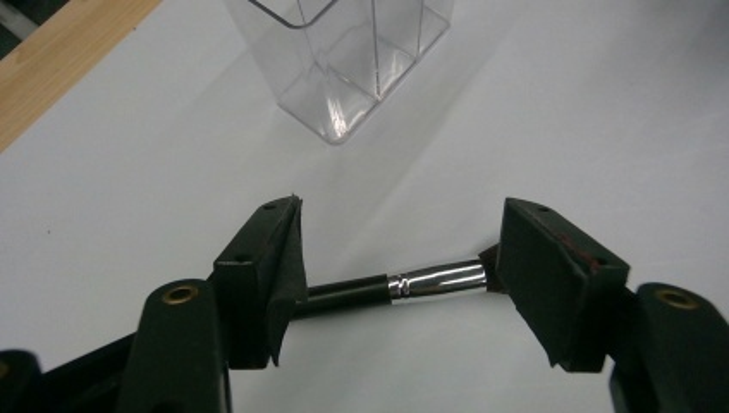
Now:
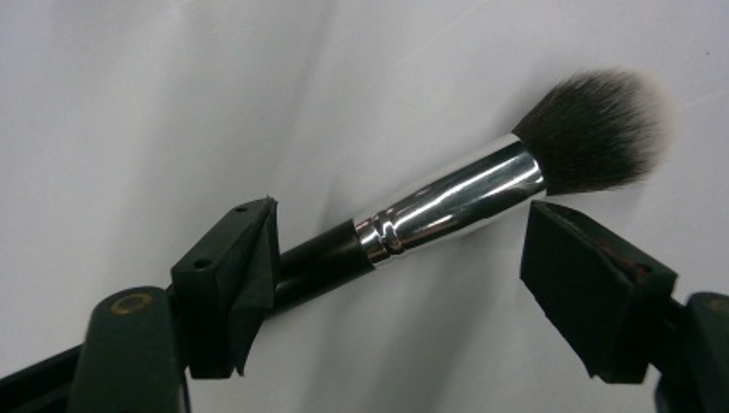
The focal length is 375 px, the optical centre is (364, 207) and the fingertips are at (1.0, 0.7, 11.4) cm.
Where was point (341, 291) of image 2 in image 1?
[366, 318]
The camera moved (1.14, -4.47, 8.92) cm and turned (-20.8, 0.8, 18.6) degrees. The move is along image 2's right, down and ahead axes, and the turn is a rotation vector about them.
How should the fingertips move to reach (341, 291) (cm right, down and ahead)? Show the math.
Same point in image 1: (366, 318)
Lens distortion: small
Without the rotation = (366, 318) rotated by (20.8, -0.8, -18.6) degrees = (373, 176)
Parallax in y = 176 - 291 = -115 px
Pixels from centre = 176 - 207 = -31 px
Depth = (focal length × move down - pixels from centre × move ahead) / parallax = (375 × (-4.47) - (-31) × 8.92) / (-115) = (-1676.25 - (-276.52)) / (-115) = -1399.73 / (-115) = 12.2 cm
Right of the camera = (x - centre x) × depth / focal length = (341 - 364) × 12.2 / 375 = -0.7 cm
Down from the camera = (y - centre y) × depth / focal length = (291 - 207) × 12.2 / 375 = 2.7 cm
From the fingertips = (right, down, depth) - fingertips = (-0.7, 2.7, 12.2) - (1.0, 0.7, 11.4) = (-1.7, 2.0, 0.8) cm
Between the fingers? no
